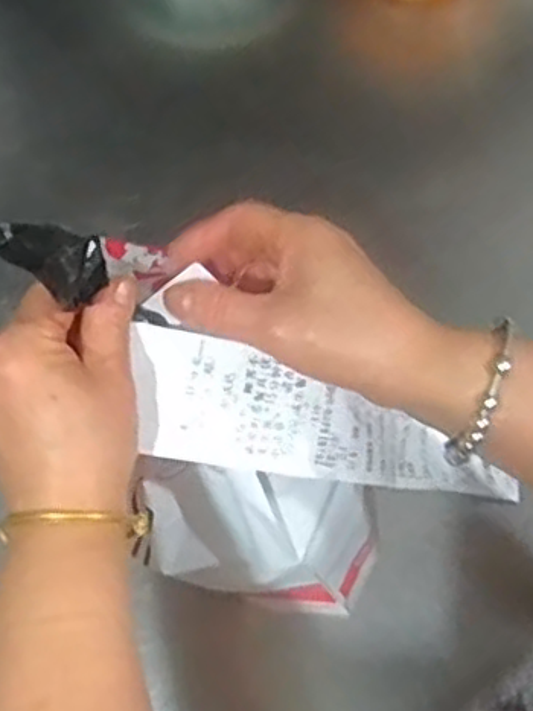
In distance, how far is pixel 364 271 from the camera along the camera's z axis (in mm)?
372

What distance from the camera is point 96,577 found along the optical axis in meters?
0.325

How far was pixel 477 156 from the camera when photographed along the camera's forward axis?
0.609m

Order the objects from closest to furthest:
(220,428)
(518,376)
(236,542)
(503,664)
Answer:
(518,376) < (220,428) < (236,542) < (503,664)

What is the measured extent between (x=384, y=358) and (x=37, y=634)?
0.160 m

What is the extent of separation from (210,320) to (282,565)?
0.143 m

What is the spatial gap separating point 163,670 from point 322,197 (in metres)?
0.324

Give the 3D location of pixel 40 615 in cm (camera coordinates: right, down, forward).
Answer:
(-7.6, 8.8, 31.4)

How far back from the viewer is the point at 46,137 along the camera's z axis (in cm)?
67.1

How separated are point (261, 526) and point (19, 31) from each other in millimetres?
480

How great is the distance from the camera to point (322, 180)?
2.059 ft

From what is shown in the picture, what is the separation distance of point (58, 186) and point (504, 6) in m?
0.372

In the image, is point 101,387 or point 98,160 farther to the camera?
point 98,160

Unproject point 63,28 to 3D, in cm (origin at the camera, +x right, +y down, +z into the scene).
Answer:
(-16.1, -26.2, 72.1)

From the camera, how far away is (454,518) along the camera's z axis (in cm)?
53.8

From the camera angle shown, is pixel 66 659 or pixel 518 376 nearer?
pixel 66 659

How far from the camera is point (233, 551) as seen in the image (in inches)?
18.79

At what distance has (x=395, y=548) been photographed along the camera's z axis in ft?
1.716

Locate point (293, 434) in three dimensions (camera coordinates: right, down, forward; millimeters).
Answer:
(13, 36, 414)

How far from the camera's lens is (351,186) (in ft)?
2.049

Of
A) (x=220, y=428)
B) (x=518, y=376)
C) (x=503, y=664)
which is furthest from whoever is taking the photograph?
(x=503, y=664)

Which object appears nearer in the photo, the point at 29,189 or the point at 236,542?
the point at 236,542

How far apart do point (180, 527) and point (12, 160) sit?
333 millimetres
